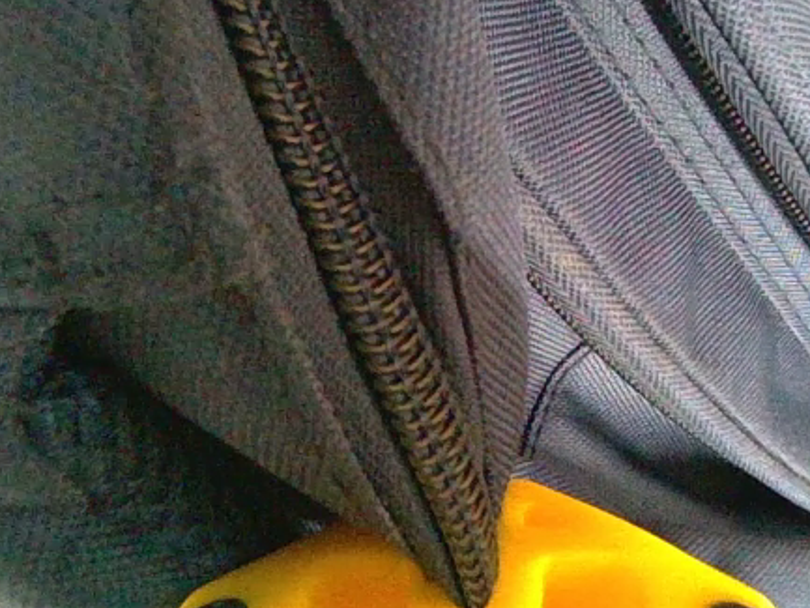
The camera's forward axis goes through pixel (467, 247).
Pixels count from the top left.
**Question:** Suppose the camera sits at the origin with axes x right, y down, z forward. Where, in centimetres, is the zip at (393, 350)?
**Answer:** (-0.6, 0.9, 6.4)

